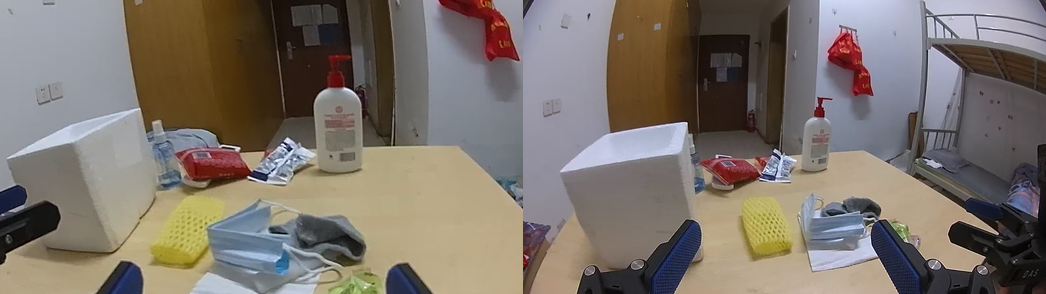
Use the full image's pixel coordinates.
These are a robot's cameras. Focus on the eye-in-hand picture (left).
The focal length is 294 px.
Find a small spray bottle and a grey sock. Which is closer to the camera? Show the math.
Small spray bottle: at (163, 161), depth ≈ 52.1 cm
Grey sock: at (328, 233), depth ≈ 29.8 cm
Comparison: 29.8 < 52.1
Closer: grey sock
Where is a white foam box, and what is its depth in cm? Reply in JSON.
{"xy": [91, 185], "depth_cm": 31.8}
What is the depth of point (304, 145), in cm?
305.3
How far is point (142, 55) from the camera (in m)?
1.732
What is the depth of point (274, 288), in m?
0.270
